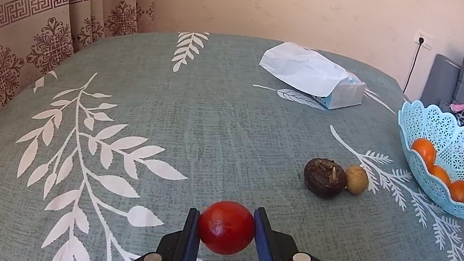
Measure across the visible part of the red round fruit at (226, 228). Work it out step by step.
True span ~ 2.8 cm
Edges: (226, 200), (226, 255)
Apparent span = 255 - 200 = 55 px
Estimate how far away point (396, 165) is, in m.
0.24
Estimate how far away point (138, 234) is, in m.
0.15
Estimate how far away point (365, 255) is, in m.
0.15
